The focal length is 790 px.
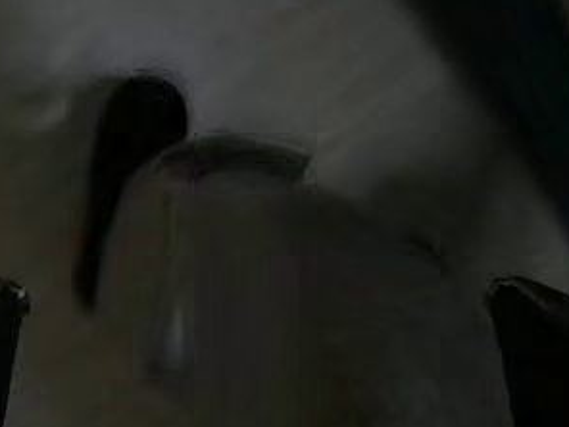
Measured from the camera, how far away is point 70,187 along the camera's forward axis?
1.914 ft

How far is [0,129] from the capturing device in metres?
0.566

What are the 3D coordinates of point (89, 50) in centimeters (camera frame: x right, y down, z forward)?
(-14.3, -11.9, 56.3)

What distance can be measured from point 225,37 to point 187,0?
3.9cm

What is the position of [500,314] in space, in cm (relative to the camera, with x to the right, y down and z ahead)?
(3.0, 1.4, 11.4)

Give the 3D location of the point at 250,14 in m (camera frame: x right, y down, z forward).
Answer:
(-0.026, -0.148, 0.586)

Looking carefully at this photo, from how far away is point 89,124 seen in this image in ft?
1.900

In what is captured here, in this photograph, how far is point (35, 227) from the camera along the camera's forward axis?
58.4cm

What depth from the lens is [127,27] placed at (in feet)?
1.855

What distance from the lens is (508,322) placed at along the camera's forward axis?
0.111 m

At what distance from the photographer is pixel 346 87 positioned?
2.026ft

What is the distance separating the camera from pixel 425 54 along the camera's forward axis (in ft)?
2.036

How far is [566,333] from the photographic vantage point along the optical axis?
9.7cm

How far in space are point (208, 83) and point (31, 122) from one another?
13.6cm

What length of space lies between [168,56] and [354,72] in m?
0.145
